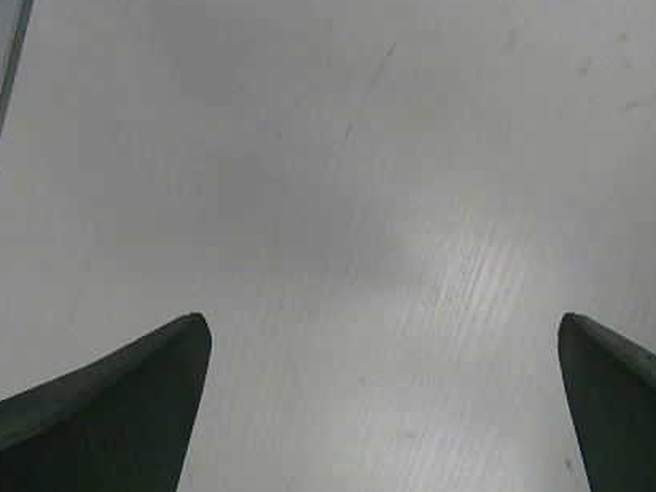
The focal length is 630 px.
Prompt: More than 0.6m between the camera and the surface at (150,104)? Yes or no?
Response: no

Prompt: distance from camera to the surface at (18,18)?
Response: 0.278m

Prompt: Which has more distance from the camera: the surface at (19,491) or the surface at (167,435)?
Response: the surface at (167,435)

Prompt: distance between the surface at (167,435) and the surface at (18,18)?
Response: 0.226m

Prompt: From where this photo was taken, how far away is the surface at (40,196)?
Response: 0.279m

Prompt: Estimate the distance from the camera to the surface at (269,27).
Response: 0.269m

